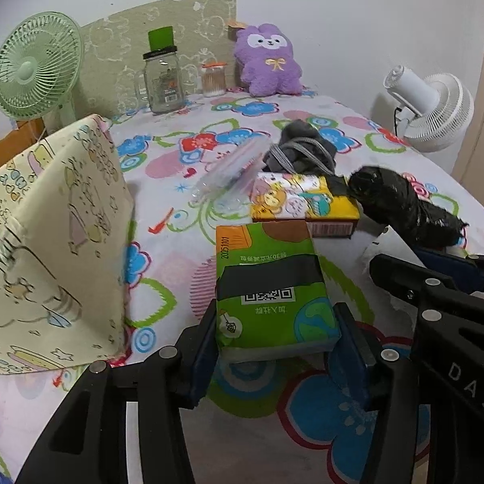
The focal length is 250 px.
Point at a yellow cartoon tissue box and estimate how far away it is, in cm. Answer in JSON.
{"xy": [279, 197], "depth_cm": 17.0}
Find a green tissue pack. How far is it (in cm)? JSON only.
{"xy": [273, 304], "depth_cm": 10.3}
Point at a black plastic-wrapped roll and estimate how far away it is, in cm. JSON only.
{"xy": [387, 197], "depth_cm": 14.0}
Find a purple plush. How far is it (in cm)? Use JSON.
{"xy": [264, 53], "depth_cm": 41.3}
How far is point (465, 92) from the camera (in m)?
0.442
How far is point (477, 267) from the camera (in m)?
0.096
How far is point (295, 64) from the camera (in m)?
0.447
